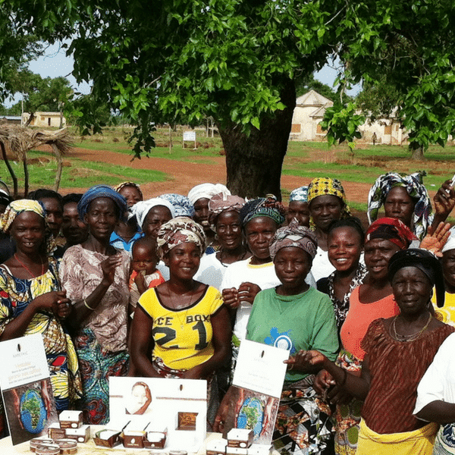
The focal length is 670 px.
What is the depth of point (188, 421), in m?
3.355
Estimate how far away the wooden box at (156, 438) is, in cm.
323.8
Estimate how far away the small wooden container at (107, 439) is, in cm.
329.5
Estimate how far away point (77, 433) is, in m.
3.365
